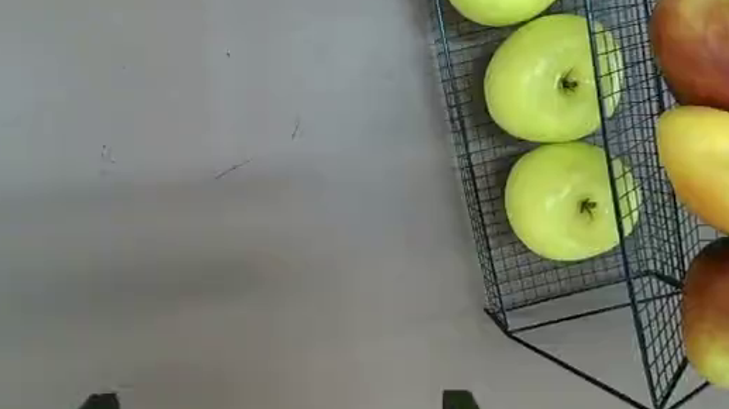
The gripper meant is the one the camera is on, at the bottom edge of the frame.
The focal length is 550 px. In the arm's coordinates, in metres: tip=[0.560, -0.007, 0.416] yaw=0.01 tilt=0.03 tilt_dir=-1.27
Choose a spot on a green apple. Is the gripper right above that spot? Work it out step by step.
Green apple: at (542, 95)
Where the gripper would land: (305, 198)
Offset right in the picture ≈ 0.195 m
Offset up in the picture ≈ 0.098 m
Picture right, in the arm's axes = (cos(yaw), sin(yaw)) = (cos(0.01), sin(0.01)) = (1.000, 0.010)
Picture up, in the arm's axes = (-sin(yaw), cos(yaw)) = (-0.010, 1.000)
Move = offset right × picture right + offset up × picture up = 0.195 × (1.000, 0.010) + 0.098 × (-0.010, 1.000) = (0.194, 0.100) m
Target = tip + move = (0.560, -0.007) + (0.194, 0.100) = (0.754, 0.093) m
Length of the move = √(0.194² + 0.100²) = 0.218 m
Lined up (within 0.02 m)? 0.218 ≥ 0.02, so no
